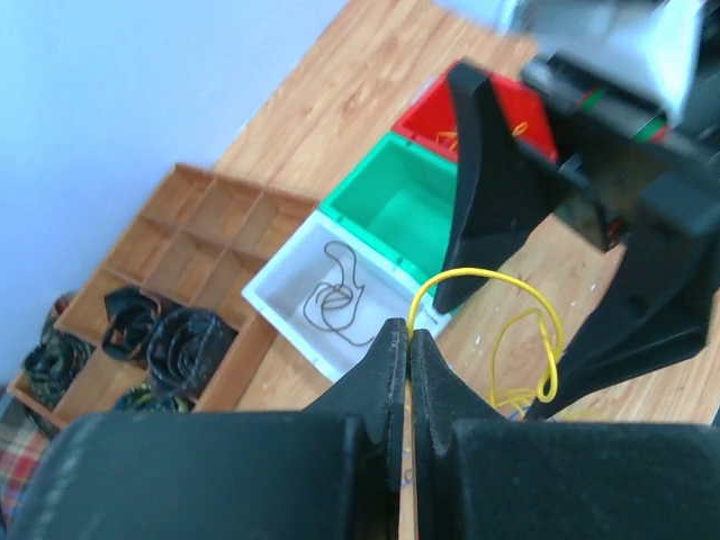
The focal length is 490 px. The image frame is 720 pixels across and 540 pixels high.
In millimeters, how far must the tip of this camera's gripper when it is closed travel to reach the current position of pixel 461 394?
59

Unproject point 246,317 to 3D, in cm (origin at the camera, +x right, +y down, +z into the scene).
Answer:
(-13.2, 5.7, 59.3)

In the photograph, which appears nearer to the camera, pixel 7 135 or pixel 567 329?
pixel 567 329

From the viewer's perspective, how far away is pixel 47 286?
655mm

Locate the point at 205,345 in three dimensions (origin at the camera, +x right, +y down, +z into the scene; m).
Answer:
(-0.155, 0.077, 0.509)

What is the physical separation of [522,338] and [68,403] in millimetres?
502

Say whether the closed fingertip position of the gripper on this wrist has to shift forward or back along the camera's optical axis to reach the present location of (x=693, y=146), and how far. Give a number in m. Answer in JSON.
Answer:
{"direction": "back", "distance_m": 0.018}

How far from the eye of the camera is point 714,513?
0.028 m

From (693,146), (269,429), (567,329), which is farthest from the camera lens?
(567,329)

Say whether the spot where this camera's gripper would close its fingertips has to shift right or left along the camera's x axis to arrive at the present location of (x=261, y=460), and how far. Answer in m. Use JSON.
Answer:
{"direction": "left", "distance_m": 0.022}

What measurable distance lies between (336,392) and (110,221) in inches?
26.58

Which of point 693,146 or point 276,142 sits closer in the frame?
point 693,146

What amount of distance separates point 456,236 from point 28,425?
0.581 meters

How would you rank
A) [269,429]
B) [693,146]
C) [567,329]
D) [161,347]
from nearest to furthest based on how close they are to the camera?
[269,429] < [693,146] < [567,329] < [161,347]

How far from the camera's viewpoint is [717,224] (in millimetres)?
116

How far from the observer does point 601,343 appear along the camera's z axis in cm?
16.5

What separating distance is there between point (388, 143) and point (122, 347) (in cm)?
37.2

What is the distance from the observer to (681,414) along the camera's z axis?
385 millimetres

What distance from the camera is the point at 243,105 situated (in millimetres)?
757

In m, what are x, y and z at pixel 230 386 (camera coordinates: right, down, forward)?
(-0.137, 0.124, 0.534)

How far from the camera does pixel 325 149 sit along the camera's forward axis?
26.96 inches

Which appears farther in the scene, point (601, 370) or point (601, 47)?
point (601, 370)

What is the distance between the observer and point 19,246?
0.612 meters

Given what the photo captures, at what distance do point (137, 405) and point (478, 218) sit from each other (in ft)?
1.487

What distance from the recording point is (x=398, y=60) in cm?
71.2

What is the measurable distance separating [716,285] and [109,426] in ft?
0.543

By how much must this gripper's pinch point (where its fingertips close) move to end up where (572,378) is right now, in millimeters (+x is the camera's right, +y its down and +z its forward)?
(66, 22, 30)
